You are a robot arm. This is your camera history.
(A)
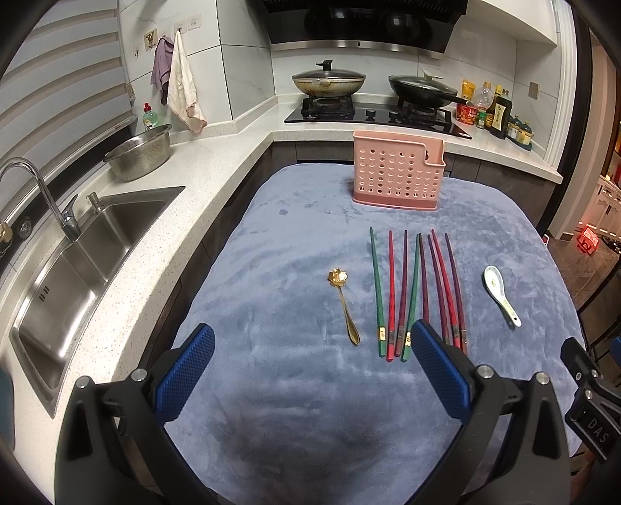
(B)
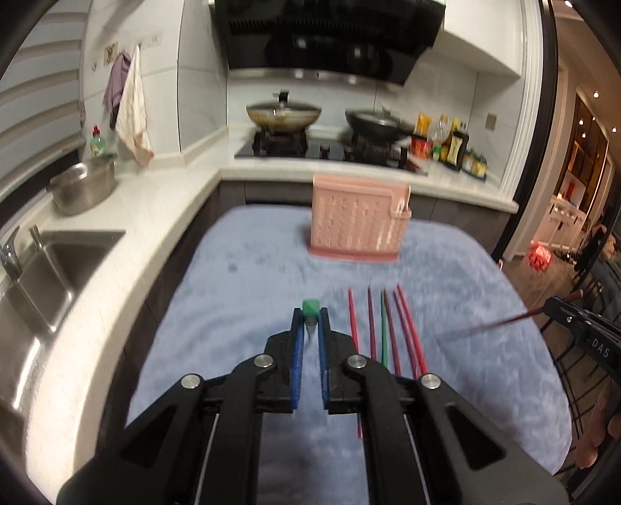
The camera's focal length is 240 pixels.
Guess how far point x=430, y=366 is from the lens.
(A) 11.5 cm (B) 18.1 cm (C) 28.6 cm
(C)
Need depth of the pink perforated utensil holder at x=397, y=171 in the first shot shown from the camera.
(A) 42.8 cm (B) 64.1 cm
(A)
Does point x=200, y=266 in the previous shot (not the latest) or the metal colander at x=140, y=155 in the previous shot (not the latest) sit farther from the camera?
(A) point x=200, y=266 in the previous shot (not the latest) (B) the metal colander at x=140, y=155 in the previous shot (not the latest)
(B)
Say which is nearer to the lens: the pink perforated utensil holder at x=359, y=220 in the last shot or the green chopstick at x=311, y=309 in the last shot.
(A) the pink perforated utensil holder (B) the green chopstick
(B)
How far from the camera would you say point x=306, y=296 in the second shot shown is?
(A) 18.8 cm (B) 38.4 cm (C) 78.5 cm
(B)
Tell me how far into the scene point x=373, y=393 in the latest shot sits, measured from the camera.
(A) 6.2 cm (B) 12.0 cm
(A)
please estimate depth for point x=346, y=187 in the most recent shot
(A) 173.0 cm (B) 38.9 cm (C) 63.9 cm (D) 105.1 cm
(B)
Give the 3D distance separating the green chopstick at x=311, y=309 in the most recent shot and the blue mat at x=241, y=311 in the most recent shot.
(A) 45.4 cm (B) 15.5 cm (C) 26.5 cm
(C)
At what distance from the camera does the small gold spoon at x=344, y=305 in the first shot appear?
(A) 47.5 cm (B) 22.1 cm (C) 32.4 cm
(C)
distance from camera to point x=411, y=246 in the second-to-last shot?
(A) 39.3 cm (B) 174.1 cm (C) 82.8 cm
(A)
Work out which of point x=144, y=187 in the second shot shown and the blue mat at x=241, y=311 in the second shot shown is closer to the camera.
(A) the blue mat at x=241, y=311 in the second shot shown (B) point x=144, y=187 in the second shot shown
(A)
